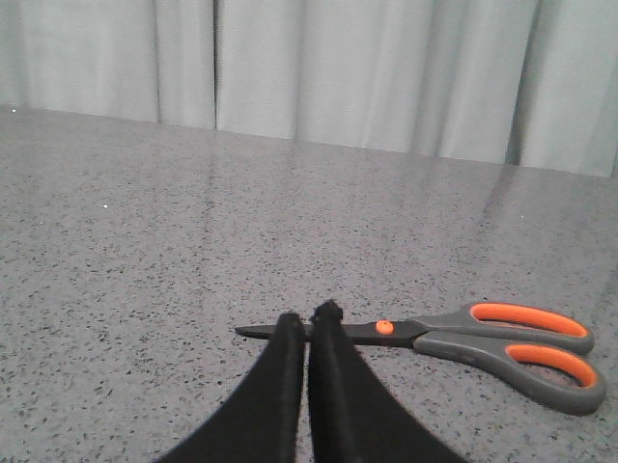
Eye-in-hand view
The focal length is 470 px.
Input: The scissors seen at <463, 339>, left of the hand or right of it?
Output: I'm going with right.
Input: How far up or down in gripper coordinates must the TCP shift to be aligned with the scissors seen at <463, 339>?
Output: The gripper should go 3.3in down.
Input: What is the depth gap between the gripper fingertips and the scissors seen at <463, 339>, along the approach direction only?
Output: Looks like 4.8in.
